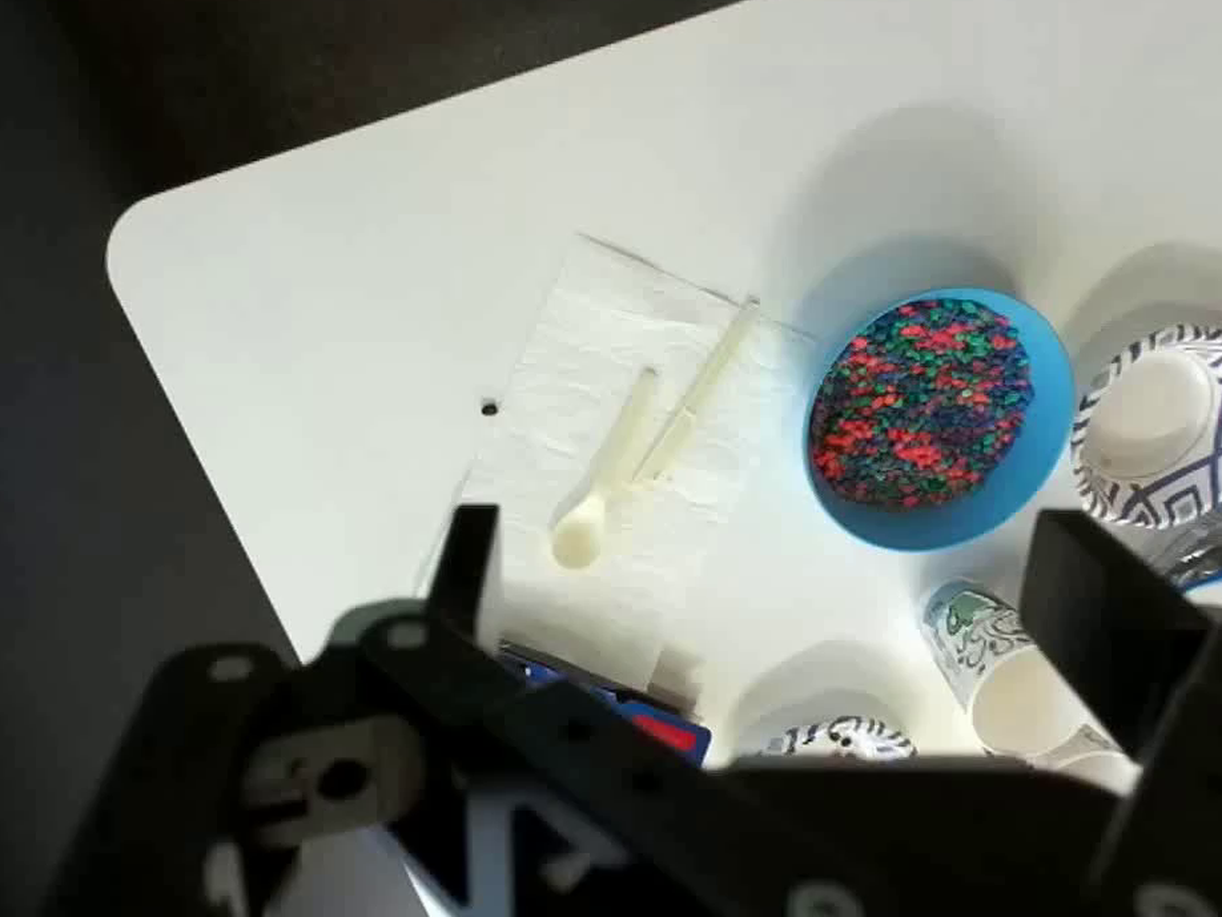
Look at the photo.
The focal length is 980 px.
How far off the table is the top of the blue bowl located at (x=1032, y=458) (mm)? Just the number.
60
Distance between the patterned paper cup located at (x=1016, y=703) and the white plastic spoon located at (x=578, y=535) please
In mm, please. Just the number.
305
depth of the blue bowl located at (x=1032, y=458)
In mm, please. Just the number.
631
